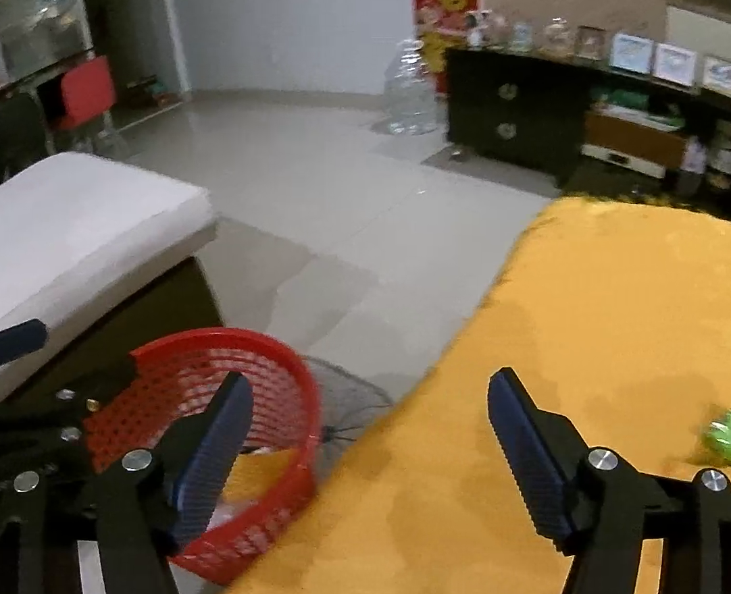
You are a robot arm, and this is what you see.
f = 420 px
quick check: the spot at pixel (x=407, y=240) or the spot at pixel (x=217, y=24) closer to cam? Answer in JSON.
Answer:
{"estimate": "spot at pixel (x=407, y=240)"}
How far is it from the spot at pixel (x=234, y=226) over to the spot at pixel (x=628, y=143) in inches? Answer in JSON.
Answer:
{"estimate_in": 52.1}
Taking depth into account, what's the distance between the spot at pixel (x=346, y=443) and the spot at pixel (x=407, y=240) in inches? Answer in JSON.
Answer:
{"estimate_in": 30.8}
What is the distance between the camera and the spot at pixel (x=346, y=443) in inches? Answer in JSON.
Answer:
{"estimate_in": 17.3}
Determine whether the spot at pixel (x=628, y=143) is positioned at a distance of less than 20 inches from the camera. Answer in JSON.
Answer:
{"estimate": false}
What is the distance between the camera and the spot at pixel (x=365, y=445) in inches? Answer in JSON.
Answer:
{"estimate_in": 10.3}
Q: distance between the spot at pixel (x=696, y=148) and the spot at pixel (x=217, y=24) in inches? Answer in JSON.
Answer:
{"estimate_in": 122.3}
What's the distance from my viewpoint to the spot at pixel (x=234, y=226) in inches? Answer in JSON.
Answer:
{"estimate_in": 51.9}
